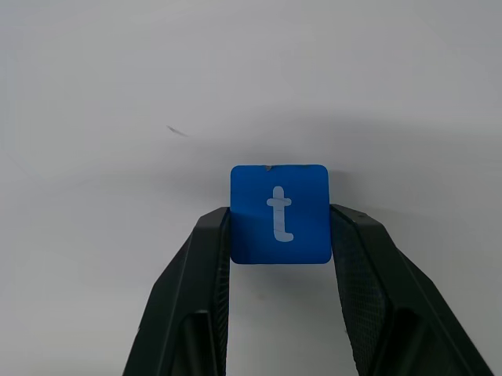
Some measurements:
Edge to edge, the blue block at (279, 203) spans 30 mm.
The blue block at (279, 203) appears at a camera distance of 94 mm.
